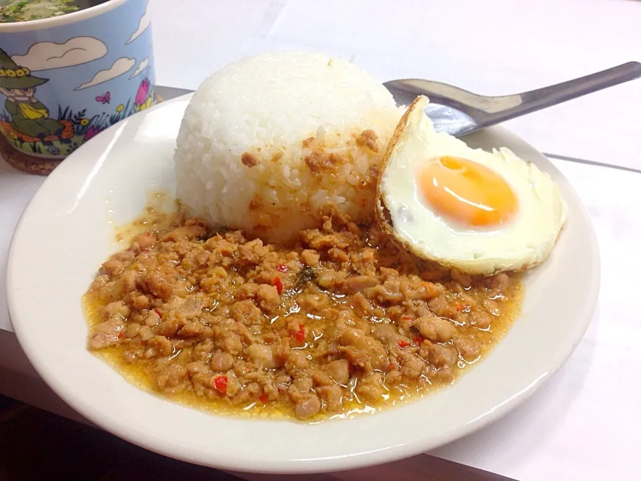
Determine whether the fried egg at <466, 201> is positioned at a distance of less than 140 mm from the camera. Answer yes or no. No
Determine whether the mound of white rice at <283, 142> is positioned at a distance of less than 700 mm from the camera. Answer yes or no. Yes
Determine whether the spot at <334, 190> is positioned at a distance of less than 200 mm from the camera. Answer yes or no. No
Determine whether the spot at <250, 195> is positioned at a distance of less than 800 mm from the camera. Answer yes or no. Yes
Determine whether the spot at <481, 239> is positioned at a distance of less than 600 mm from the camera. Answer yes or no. Yes
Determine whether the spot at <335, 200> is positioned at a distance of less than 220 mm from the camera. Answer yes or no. No
